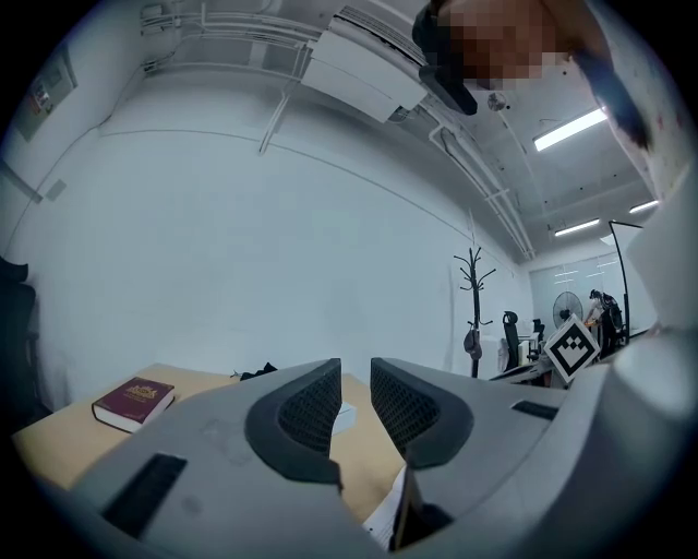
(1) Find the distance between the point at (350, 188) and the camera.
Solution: I'd estimate 42.4 inches.
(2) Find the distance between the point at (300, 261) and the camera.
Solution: I'd estimate 32.7 inches.
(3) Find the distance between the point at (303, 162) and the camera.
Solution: I'd estimate 36.9 inches.
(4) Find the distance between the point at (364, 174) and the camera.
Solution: I'd estimate 46.1 inches.
